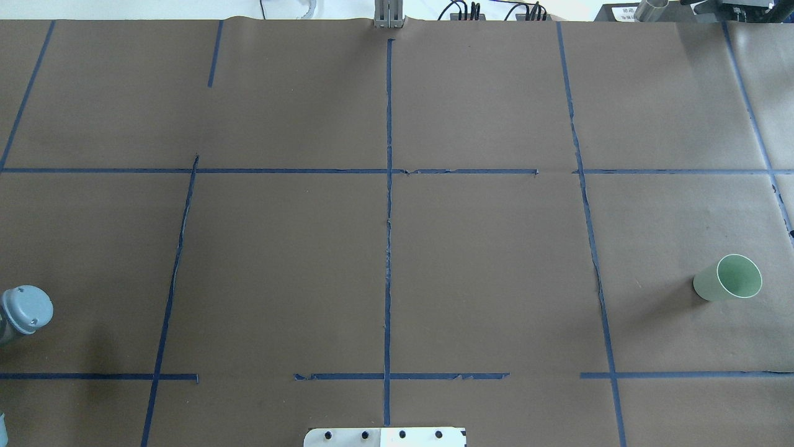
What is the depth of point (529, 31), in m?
1.027
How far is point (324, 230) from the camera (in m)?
0.851
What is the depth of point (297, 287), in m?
0.811
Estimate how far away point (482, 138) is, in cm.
92.9
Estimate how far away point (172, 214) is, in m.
0.858
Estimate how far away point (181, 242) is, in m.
0.837
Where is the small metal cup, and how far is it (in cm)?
(647, 11), 107.7 cm
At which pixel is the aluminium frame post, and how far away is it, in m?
(388, 13), 0.992 m
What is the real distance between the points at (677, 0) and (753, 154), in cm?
46.6
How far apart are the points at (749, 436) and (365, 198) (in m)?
0.792
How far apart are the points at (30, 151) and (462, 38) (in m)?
0.973
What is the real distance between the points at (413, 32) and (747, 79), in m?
0.772
